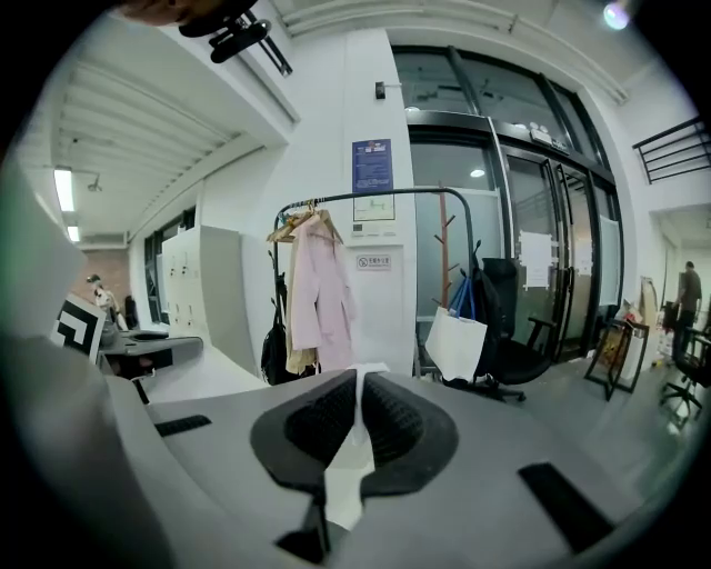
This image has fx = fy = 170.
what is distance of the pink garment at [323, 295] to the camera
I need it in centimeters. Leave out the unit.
75.5

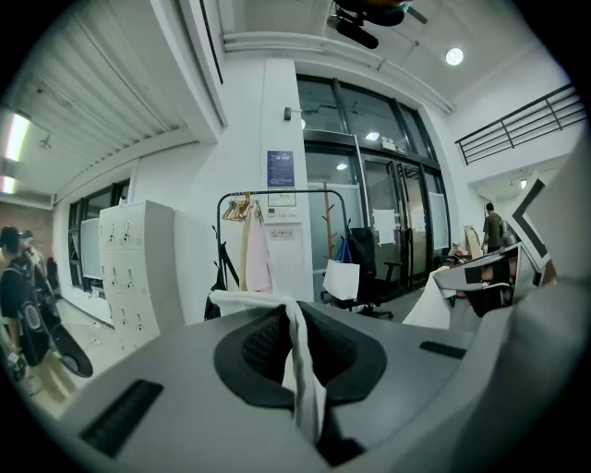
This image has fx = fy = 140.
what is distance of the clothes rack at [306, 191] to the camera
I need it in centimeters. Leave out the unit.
112.3

